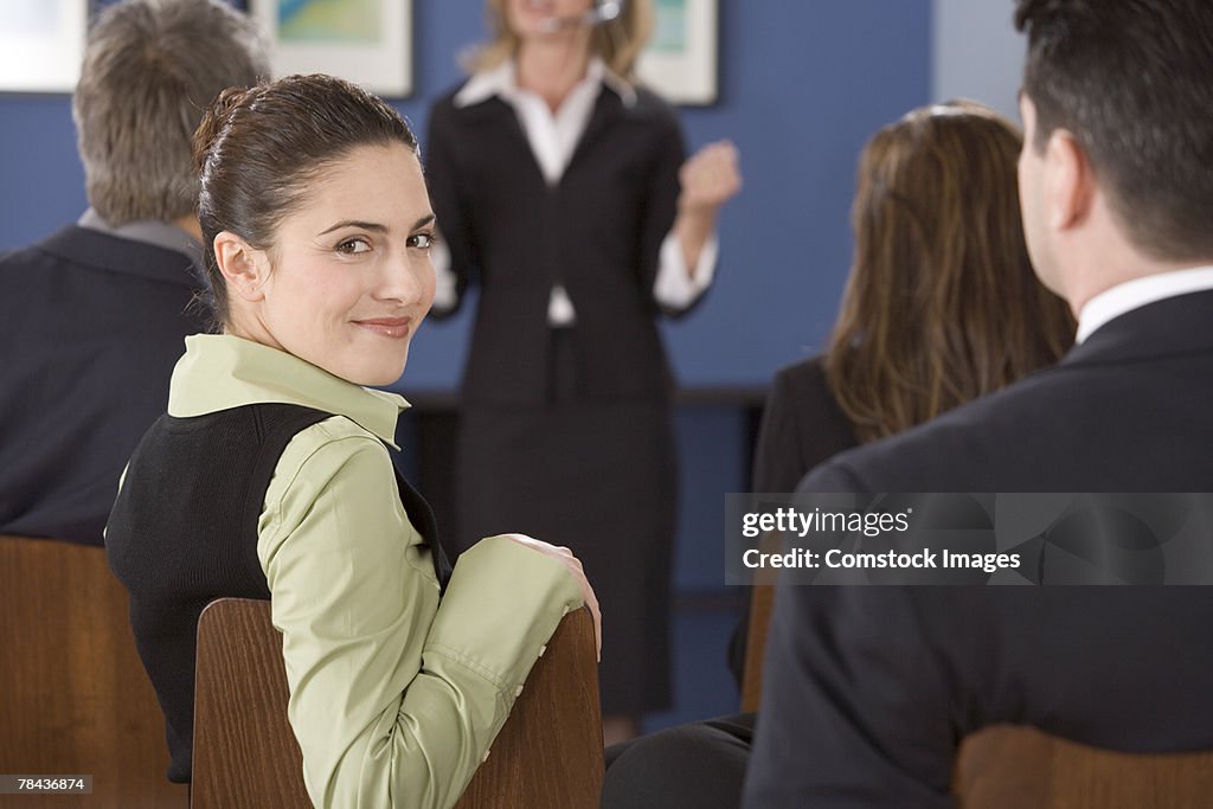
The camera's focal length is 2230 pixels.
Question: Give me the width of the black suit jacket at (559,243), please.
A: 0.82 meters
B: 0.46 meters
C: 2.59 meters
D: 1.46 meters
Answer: B

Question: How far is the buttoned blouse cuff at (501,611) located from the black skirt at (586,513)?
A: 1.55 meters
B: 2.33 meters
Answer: A

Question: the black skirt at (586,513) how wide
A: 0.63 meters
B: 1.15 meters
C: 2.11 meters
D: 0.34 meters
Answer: D

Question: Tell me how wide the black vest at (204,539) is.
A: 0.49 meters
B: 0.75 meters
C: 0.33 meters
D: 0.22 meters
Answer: C

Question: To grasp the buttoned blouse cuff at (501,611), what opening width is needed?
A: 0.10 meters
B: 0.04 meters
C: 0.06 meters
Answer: A

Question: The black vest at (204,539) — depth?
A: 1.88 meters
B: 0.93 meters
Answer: A

